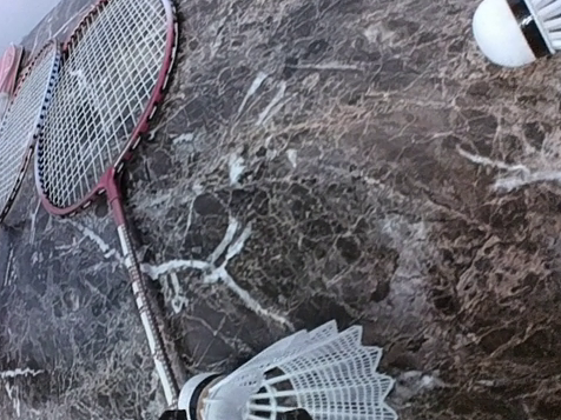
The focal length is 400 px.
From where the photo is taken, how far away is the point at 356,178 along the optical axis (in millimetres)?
151

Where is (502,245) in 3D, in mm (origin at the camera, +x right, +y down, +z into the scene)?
(71, 11, 115)

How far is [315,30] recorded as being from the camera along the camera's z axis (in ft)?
0.59

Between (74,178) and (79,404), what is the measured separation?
164mm

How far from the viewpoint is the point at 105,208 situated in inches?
9.64

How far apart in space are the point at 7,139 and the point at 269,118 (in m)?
0.44

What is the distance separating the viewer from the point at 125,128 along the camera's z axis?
24.9 centimetres

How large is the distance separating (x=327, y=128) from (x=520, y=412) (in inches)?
5.00

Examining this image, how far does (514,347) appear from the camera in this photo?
105 millimetres

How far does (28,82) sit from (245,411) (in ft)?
1.61

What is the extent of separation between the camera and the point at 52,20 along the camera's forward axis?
46.2 cm

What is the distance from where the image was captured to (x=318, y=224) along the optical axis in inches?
6.12

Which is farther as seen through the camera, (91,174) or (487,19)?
(91,174)

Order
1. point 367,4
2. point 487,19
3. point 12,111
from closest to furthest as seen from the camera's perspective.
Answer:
1. point 487,19
2. point 367,4
3. point 12,111

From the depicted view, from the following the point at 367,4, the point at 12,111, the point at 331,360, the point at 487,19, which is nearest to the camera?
the point at 487,19

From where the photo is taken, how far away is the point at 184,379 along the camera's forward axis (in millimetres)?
173

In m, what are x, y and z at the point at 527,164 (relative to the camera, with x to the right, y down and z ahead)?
(0.081, -0.015, 0.116)

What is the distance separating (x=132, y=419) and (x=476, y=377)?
6.69 inches

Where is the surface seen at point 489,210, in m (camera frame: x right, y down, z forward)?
(0.069, 0.000, 0.121)

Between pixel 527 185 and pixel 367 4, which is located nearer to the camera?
pixel 527 185

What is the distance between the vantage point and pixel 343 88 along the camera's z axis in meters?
0.16

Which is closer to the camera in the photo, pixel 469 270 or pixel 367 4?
pixel 469 270
